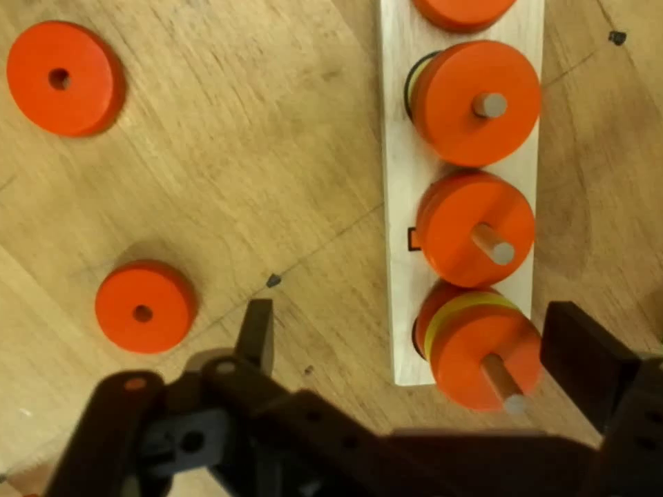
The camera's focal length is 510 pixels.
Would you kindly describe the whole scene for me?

A pale wooden board with pegs stands on a wooden table, with orange and yellow discs stacked on it. Two more orange discs with holes in the middle lie on the table to the left. Parts of a dark gripper reach in from the bottom of the view.

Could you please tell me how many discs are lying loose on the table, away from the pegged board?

Two discs

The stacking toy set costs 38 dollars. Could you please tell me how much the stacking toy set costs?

38 dollars

Compute the depth of the light-wood board seen at (405, 275) in camera coordinates. Roughly is fine.

7 inches

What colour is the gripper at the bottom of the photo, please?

Mostly black

